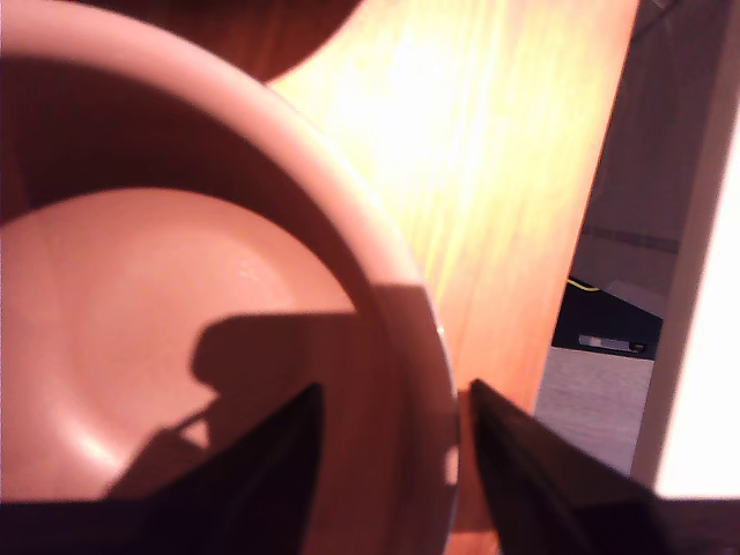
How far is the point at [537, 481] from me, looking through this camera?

0.09 m

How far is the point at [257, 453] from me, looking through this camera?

0.09 m

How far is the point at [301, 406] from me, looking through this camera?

0.12 m

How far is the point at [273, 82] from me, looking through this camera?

0.22 m

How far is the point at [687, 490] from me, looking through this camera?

0.23 m

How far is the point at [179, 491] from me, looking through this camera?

0.08 m

